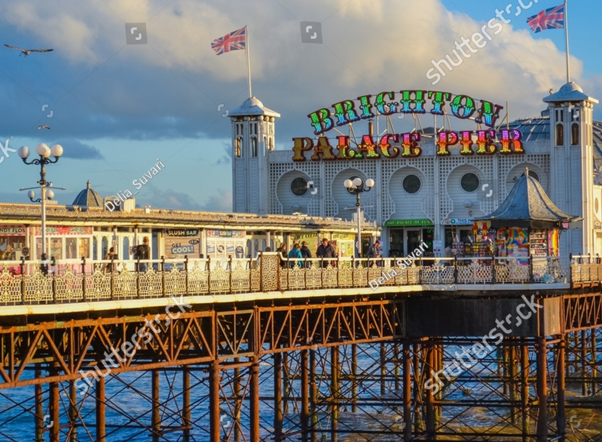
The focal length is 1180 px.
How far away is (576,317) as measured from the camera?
147ft

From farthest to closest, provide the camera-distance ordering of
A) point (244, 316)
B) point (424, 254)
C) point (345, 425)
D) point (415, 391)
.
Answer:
point (424, 254) → point (345, 425) → point (415, 391) → point (244, 316)

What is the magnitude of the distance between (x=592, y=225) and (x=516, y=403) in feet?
127

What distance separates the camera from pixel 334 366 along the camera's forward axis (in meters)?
51.0

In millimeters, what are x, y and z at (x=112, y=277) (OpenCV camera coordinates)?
(-4376, 1321, 27533)

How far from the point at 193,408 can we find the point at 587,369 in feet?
95.3

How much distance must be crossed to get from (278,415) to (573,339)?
21822 mm

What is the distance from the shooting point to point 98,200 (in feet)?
183

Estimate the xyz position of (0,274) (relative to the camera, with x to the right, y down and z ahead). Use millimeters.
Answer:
(-6490, 1151, 25660)

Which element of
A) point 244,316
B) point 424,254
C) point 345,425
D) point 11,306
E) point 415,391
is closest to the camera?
point 11,306

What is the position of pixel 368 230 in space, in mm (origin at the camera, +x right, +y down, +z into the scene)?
(4145, 565, 72783)

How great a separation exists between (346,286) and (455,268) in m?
5.34

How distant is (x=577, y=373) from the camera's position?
244ft

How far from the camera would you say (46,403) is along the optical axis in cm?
5923

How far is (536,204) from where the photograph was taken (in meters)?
44.5

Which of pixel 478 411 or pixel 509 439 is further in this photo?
pixel 478 411

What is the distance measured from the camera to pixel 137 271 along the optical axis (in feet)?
94.3

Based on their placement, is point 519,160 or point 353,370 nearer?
point 353,370

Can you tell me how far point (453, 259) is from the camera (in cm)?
4018

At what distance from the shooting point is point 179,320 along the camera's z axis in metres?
31.1

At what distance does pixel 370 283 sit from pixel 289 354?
63.4 ft

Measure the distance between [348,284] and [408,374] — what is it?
227 inches
